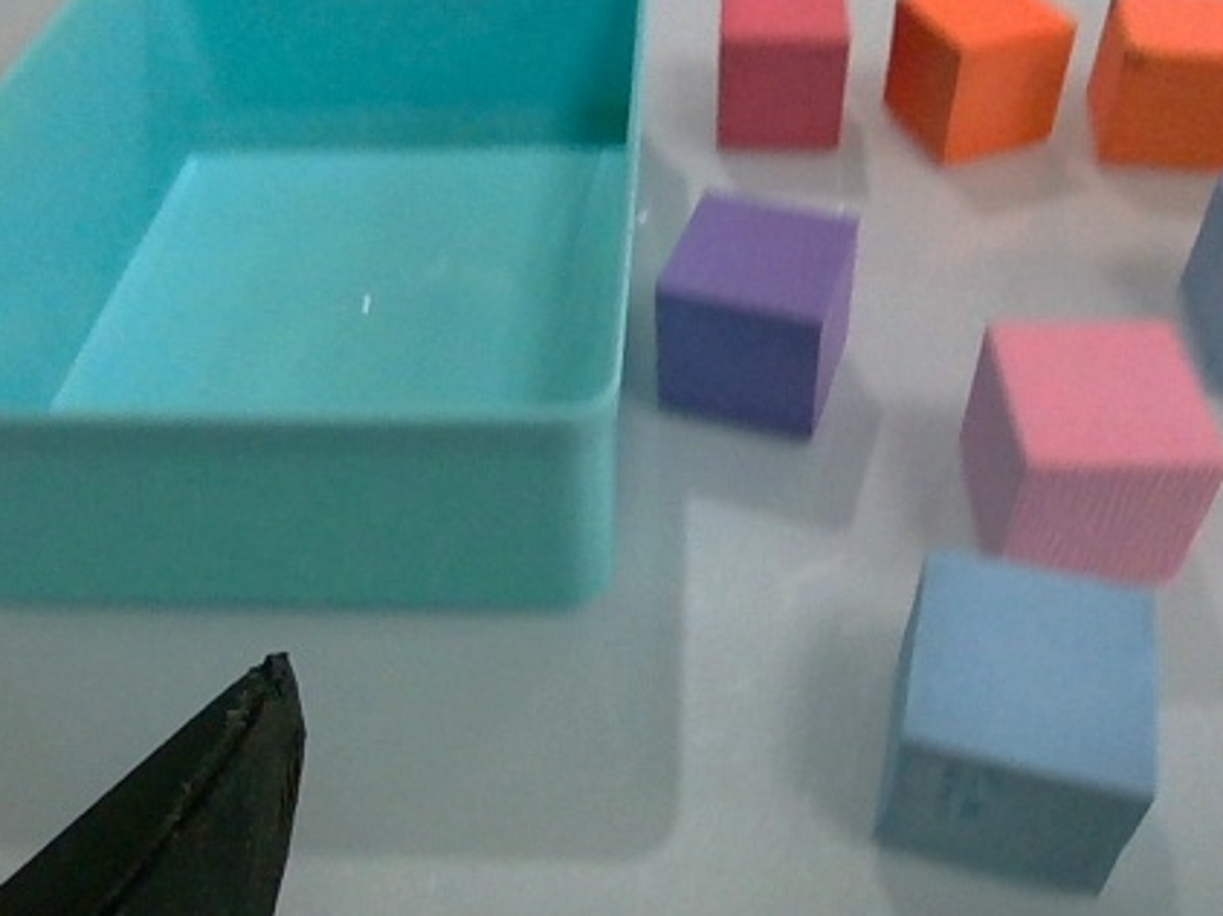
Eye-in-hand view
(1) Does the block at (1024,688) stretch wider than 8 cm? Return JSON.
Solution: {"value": false}
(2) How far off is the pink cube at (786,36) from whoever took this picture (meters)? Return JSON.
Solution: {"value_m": 0.512}
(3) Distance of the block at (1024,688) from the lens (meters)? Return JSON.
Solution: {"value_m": 0.280}
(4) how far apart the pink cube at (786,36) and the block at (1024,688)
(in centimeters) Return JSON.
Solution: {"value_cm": 32.9}
